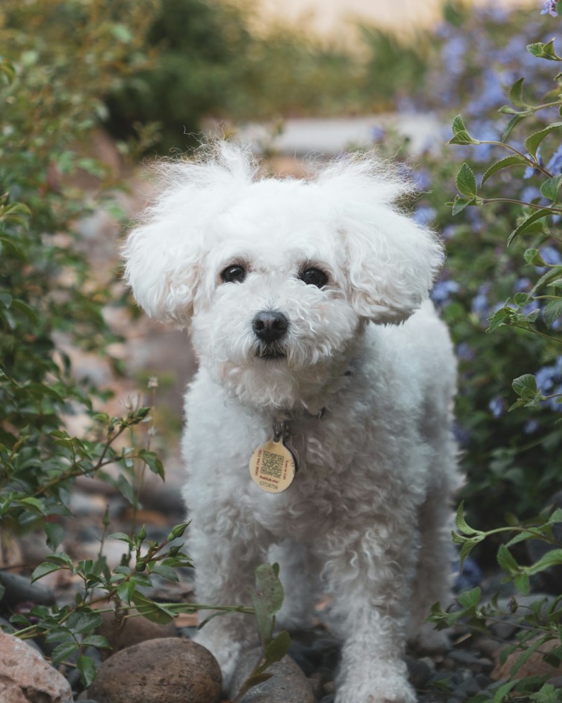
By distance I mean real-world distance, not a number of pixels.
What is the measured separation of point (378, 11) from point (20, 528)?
10530 millimetres

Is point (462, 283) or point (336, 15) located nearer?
point (462, 283)

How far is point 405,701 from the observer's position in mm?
2731

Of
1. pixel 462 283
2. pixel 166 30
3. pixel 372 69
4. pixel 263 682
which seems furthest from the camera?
pixel 372 69

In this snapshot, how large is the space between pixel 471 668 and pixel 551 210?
152 centimetres

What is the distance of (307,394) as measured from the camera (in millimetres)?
2653

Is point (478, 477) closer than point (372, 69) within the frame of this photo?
Yes

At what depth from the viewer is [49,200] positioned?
386 cm

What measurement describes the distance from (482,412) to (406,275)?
4.23 feet

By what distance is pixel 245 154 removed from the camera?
3031 millimetres

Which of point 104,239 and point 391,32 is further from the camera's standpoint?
point 391,32

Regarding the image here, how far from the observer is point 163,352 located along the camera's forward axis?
6031 millimetres

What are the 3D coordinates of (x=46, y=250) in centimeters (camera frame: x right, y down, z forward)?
(-81, -35, 360)

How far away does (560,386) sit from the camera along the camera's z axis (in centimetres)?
330

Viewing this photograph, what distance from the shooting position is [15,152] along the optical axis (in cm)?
358

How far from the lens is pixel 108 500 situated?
459cm

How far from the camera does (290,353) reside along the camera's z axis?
246cm

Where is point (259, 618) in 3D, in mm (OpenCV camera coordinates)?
(-52, 657, 2558)

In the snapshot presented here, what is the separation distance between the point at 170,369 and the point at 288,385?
10.7ft

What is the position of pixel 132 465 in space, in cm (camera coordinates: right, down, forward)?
(-41, 31, 286)

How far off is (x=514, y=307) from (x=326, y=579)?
1.01 meters

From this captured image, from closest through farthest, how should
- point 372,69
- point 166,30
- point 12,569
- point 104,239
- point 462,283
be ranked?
point 12,569
point 462,283
point 104,239
point 166,30
point 372,69

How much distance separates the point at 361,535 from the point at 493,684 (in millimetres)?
553
